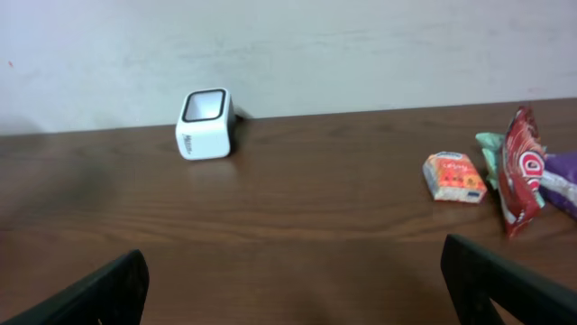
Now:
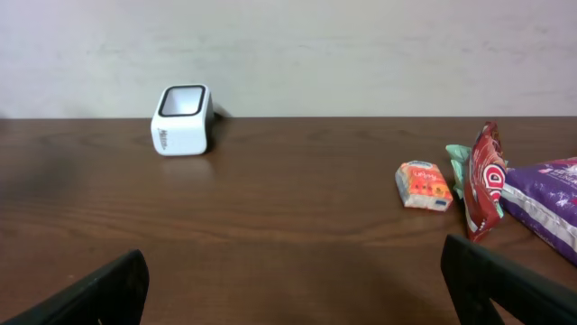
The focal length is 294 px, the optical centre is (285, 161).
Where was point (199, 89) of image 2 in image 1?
[220, 93]
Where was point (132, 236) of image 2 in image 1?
[163, 239]
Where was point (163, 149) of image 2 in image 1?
[188, 154]
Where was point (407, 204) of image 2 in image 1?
[436, 197]
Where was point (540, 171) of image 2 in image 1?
out of view
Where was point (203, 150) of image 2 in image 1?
[227, 152]
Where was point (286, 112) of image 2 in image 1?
[306, 110]
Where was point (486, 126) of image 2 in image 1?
[519, 112]
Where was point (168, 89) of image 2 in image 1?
[189, 95]
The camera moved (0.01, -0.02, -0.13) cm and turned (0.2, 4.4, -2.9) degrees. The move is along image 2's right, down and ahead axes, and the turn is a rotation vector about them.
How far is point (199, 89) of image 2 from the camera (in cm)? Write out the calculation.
Match in image 1: (220, 93)
Lens distortion: small
Without the rotation = (220, 93) rotated by (-0.2, -4.4, 2.9) degrees = (200, 89)
Parallax in x = 200 − 199 = 1 px, too small to triangulate
Depth by eye ≈ 51.5 cm
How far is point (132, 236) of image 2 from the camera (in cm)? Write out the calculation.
Match in image 1: (163, 239)
Lens distortion: small
Without the rotation = (163, 239) rotated by (-0.2, -4.4, 2.9) degrees = (131, 236)
Parallax in x = 131 − 132 = -1 px, too small to triangulate
Depth by eye ≈ 33.5 cm
